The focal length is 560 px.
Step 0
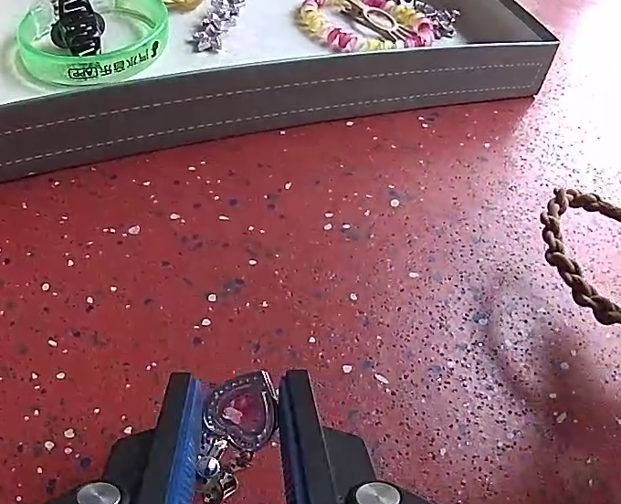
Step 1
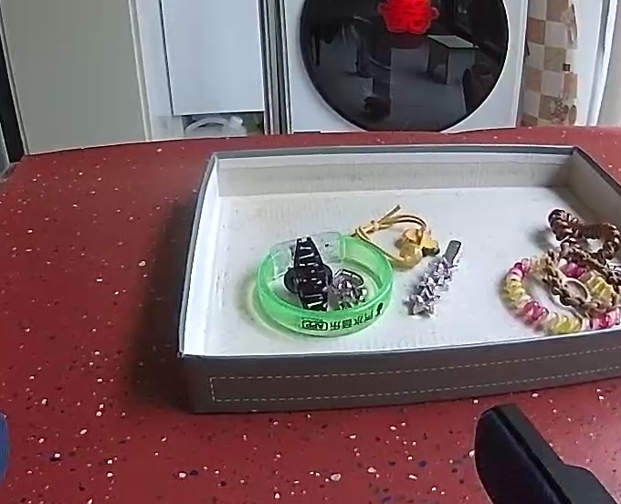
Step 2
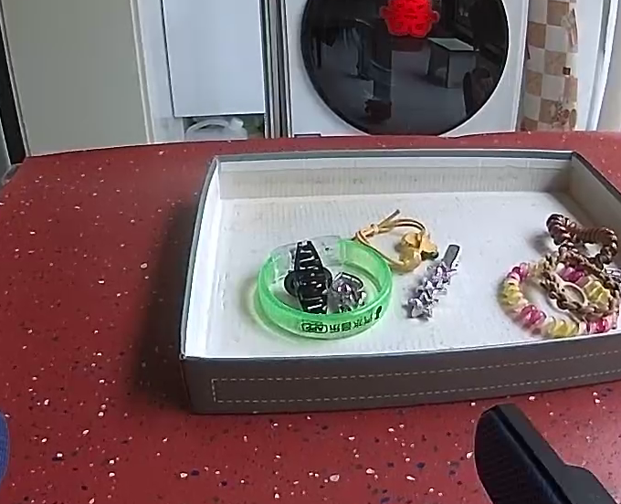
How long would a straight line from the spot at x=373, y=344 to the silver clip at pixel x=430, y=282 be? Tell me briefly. About 59 mm apart.
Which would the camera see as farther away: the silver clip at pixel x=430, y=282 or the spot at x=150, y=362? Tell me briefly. The silver clip at pixel x=430, y=282 is more distant.
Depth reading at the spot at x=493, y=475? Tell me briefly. The camera is 97 mm from the spot at x=493, y=475.
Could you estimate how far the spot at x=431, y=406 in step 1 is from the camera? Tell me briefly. Its depth is about 252 mm.
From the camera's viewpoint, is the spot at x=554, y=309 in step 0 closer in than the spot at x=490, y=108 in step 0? Yes.
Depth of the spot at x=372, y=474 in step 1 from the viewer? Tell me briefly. Its depth is about 221 mm.
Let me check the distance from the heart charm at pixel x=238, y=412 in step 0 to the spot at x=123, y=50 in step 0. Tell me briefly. 172 mm or so.
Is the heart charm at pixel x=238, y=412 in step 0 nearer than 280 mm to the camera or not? Yes.
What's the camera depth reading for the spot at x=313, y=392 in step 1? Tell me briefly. Approximately 241 mm.
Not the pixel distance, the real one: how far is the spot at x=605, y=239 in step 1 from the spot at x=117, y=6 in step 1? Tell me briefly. Around 862 mm.
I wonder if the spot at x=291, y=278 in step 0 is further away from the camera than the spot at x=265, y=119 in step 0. No.
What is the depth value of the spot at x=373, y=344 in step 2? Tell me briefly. It's about 287 mm away.
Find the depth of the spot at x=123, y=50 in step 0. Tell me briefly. Approximately 223 mm.
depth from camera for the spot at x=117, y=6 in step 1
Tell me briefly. 873 mm from the camera.
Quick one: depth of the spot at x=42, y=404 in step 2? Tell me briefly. The spot at x=42, y=404 in step 2 sits about 250 mm away.
